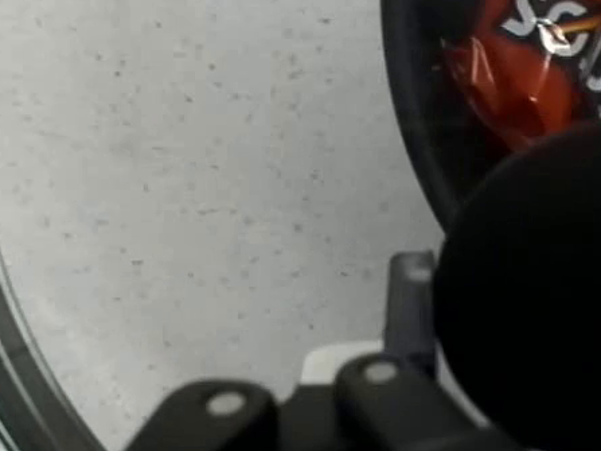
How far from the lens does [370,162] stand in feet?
1.146

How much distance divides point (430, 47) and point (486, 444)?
0.641 ft

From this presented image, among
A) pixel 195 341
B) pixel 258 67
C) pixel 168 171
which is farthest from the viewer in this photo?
pixel 195 341

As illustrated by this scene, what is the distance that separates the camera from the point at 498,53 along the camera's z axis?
277 mm

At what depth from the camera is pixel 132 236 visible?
15.14 inches

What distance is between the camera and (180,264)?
385 mm

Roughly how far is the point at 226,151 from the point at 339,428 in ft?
0.820

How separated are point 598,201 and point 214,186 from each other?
238mm

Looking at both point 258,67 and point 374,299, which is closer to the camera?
point 258,67

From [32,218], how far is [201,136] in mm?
78

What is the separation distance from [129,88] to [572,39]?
16.7 cm

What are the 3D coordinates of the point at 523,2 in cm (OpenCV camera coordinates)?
(6.3, -6.3, 27.0)

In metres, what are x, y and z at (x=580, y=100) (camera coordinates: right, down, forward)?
(0.075, -0.034, 0.257)

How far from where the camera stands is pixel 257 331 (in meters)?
0.389

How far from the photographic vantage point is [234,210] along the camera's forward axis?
37.0 cm

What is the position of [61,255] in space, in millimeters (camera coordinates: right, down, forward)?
(-91, 11, 395)

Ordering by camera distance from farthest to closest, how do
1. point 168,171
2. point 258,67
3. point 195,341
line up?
point 195,341 > point 168,171 > point 258,67

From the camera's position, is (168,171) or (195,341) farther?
(195,341)

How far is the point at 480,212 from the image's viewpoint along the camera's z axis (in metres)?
0.147

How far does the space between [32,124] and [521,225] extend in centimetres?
26.6

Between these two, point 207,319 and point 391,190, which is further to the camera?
point 207,319

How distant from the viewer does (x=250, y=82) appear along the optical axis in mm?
348

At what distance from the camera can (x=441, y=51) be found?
0.283 m
